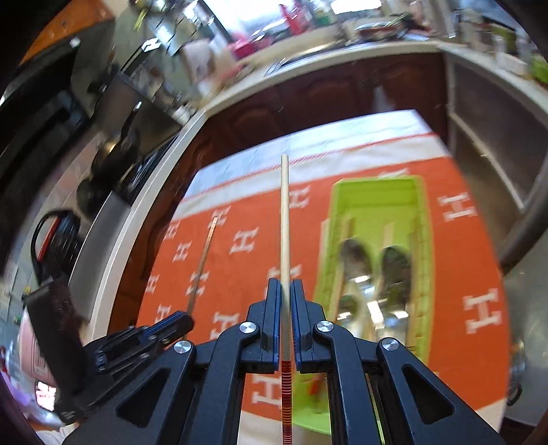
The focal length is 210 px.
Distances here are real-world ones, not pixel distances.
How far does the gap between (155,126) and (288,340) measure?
3.478 feet

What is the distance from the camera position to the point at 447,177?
25.3 cm

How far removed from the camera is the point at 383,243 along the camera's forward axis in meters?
0.252

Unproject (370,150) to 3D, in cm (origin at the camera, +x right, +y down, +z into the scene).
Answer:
(16.5, -15.9, 35.5)

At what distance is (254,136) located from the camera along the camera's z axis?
3.013 feet

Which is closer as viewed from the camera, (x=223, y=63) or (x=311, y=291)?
(x=311, y=291)

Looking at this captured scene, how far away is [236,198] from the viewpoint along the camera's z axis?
1.459 feet

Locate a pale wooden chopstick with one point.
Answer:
(284, 219)

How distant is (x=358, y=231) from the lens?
0.278 metres

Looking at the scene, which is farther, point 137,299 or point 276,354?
point 137,299

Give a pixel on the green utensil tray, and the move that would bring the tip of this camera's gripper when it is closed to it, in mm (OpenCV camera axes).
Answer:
(373, 198), offset (127, -87, 148)

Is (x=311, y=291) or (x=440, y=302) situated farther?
(x=311, y=291)

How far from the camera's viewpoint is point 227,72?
97.7 cm

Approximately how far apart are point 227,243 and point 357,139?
0.336 metres

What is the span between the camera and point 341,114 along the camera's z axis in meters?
0.788

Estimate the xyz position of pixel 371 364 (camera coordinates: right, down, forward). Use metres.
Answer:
(0.032, 0.047, 0.061)

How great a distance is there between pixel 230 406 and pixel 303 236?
280 mm

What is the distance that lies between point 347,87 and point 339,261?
31.20 inches

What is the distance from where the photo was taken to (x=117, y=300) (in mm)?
393
